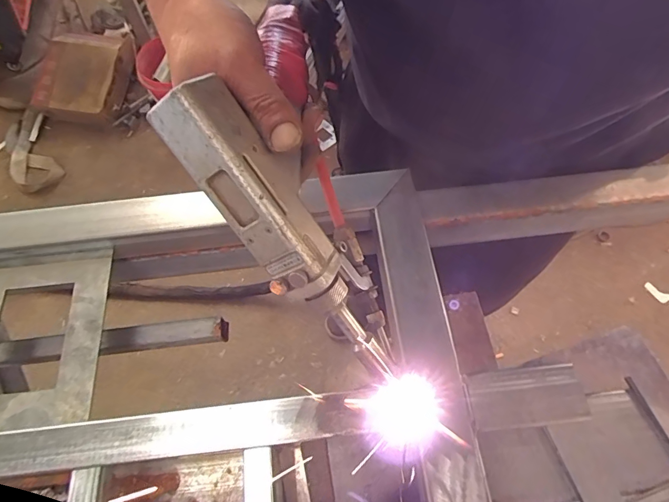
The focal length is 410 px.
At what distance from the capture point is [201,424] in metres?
0.294

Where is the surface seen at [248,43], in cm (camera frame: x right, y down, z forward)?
(-4.9, -11.7, 23.4)

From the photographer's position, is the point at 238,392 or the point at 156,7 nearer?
the point at 156,7

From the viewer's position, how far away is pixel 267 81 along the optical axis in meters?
0.236

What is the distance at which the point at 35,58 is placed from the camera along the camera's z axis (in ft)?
6.276

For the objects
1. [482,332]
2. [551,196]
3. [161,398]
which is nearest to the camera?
[551,196]

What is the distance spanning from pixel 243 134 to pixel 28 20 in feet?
7.900

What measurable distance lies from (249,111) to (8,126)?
197.0cm

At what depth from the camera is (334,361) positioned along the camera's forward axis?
121.3cm

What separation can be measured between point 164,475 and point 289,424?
13.9cm

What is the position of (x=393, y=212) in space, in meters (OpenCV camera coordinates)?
(0.052, -0.034, 0.366)

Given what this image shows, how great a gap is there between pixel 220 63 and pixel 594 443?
0.404m

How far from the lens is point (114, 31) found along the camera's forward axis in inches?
69.50

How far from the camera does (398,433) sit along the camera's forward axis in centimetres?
28.3

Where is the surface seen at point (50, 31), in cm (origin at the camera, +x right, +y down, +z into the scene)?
(-142.2, -109.9, 205.6)

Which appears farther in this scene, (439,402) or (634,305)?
(634,305)

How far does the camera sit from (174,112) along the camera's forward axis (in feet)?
0.673

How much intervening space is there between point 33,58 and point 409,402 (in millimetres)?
2383

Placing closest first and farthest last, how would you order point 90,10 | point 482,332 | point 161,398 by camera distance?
point 482,332 → point 161,398 → point 90,10

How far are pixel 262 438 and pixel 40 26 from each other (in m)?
2.512

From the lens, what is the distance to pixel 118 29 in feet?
5.822

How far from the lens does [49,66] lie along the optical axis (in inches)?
63.71

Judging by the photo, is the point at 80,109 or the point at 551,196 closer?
the point at 551,196
